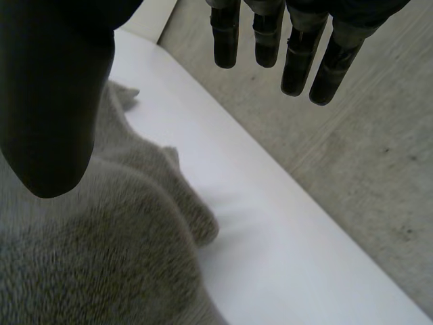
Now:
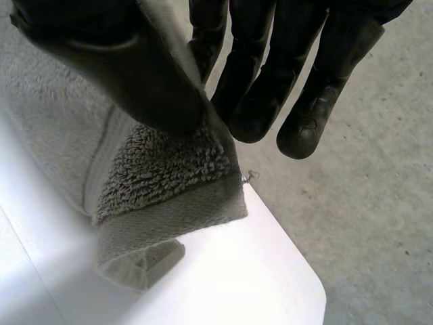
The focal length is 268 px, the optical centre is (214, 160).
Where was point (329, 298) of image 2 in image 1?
out of view
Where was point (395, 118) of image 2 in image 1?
out of view
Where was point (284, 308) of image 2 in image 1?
out of view
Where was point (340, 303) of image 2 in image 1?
out of view
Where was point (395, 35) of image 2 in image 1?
out of view
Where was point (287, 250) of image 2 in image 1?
out of view
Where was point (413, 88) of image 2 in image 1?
out of view
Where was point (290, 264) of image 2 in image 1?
out of view
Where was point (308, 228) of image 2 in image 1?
out of view
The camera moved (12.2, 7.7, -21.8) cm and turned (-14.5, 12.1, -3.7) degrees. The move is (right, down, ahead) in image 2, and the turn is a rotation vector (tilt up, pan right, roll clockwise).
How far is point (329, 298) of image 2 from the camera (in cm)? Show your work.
In image 1: out of view, so can't triangulate
Depth: about 68.8 cm
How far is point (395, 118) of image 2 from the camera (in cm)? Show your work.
In image 1: out of view, so can't triangulate
Depth: about 55.5 cm
